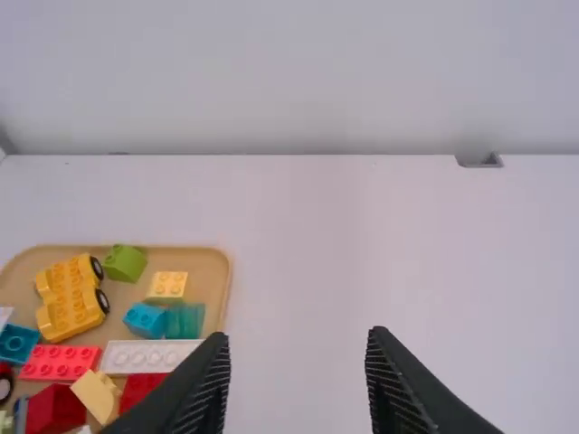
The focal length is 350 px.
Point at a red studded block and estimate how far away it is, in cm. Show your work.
Position in the image: (60, 363)
Edge pixels: (27, 363), (96, 365)
Span in the image = sqrt((96 - 27)^2 + (365 - 363)^2) = 69 px
Physical span ≈ 6.4 cm
Distance = focal length * physical span / span in the image = 350 * 6.4 / 69 = 32.5 cm
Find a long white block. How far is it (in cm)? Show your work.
Position in the image: (150, 358)
Edge pixels: (150, 339), (151, 373)
Span in the image = sqrt((151 - 150)^2 + (373 - 339)^2) = 34 px
Physical span ≈ 3.1 cm
Distance = focal length * physical span / span in the image = 350 * 3.1 / 34 = 31.9 cm
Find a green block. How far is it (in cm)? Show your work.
Position in the image: (124, 262)
Edge pixels: (104, 260), (144, 266)
Span in the image = sqrt((144 - 104)^2 + (266 - 260)^2) = 40 px
Physical span ≈ 4.3 cm
Distance = focal length * physical span / span in the image = 350 * 4.3 / 40 = 37.6 cm
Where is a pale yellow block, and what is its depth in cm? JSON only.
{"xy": [98, 395], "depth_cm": 28.8}
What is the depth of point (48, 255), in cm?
42.7
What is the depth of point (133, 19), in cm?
43.7
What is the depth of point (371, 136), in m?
0.56
